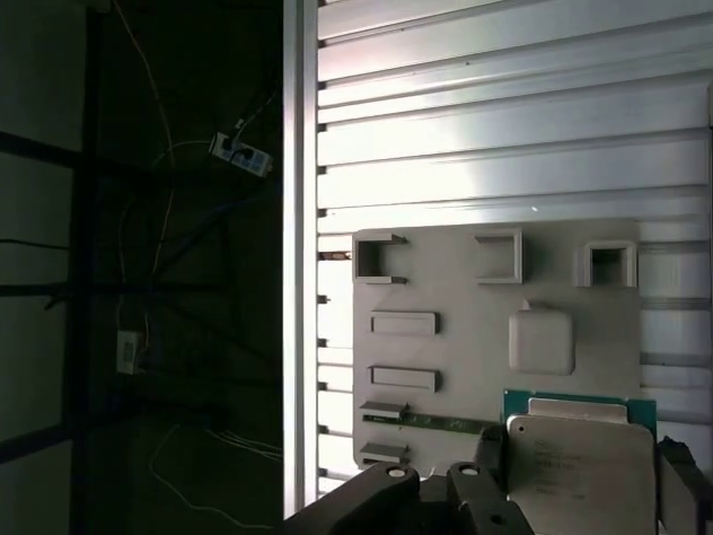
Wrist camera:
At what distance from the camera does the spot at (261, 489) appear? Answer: 1276mm.
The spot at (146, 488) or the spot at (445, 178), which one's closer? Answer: The spot at (445, 178).
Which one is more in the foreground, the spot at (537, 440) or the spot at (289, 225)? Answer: The spot at (537, 440).
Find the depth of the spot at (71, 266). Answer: 1484mm.
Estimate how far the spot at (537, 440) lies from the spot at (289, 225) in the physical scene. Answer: 283mm.
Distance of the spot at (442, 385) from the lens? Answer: 338mm.
